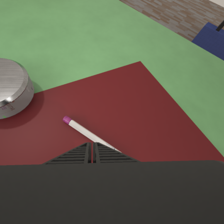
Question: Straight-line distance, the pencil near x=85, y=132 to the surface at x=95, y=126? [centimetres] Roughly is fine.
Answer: 2 centimetres

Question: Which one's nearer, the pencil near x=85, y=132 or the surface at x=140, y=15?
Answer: the pencil near x=85, y=132

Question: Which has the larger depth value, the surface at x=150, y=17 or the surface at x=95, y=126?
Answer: the surface at x=150, y=17

